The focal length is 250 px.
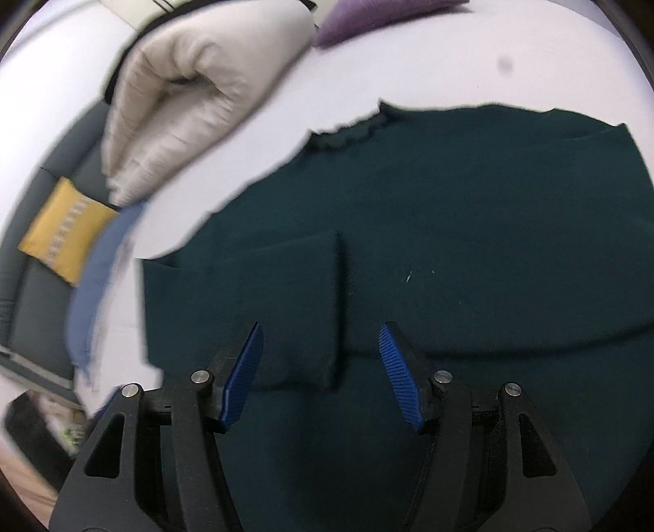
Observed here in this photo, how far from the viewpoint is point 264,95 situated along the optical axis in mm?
482

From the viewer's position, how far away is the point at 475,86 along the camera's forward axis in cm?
16.6

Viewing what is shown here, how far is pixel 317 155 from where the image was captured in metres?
0.228

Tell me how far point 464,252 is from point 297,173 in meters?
0.168

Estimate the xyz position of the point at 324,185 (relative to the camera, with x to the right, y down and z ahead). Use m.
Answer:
(0.002, -0.064, 0.202)

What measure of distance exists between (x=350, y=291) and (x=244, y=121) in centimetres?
49.4

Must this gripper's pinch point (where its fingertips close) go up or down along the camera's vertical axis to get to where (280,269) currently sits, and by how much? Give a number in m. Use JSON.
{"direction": "up", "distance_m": 0.033}

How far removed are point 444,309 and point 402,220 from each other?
0.209ft

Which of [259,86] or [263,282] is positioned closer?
[263,282]

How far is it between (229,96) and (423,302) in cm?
47.2

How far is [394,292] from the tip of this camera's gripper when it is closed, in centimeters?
4.3

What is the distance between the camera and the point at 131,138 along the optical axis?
560 mm

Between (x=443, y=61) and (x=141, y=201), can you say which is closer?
(x=443, y=61)

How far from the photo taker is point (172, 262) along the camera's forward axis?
0.818ft

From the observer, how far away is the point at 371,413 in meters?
0.105

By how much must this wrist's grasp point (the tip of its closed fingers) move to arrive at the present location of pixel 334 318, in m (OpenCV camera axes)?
(0.005, -0.008, 0.001)

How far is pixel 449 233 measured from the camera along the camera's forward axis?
0.131 m

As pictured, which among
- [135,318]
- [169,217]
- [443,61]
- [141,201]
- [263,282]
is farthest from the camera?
[141,201]

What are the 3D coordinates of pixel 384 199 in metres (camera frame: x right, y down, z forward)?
(0.042, -0.043, 0.164)

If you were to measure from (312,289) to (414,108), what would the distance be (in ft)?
0.639

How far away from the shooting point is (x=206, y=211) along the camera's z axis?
33.5cm

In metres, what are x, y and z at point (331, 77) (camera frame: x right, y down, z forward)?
(0.016, -0.315, 0.344)

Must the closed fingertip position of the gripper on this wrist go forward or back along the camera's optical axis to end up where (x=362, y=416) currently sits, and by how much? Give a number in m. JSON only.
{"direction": "back", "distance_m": 0.024}

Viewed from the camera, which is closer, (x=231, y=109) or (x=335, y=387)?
(x=335, y=387)

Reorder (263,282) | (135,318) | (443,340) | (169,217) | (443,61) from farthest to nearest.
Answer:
(169,217) > (135,318) > (443,61) > (263,282) > (443,340)

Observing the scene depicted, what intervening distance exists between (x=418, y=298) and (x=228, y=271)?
0.137 m

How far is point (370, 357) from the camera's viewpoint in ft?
0.402
